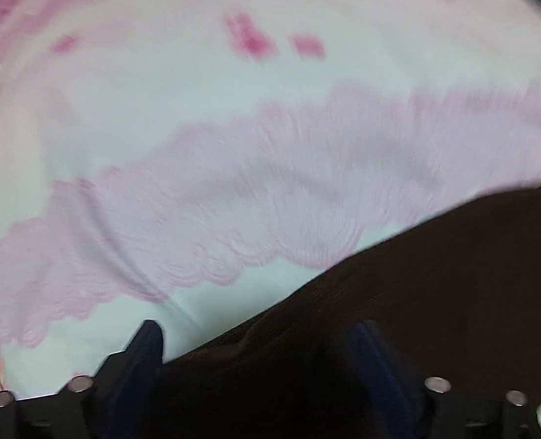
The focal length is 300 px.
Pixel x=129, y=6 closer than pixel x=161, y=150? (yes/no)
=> No
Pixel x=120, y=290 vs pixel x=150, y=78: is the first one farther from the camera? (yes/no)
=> No
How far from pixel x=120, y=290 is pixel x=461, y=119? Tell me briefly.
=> Between pixel x=461, y=119 and pixel x=120, y=290, the distance is 364 mm.
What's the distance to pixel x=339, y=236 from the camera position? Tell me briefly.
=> Looking through the camera, pixel x=339, y=236 is about 223 mm away.
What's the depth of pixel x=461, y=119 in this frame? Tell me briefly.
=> Pixel x=461, y=119 is at a depth of 263 mm.
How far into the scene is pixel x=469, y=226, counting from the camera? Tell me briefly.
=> Seen from the camera, pixel x=469, y=226 lies at a depth of 217 mm.
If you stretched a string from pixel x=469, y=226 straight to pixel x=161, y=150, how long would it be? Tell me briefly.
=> Measured in 3D, the distance from pixel x=469, y=226 to pixel x=161, y=150 is 267 mm.
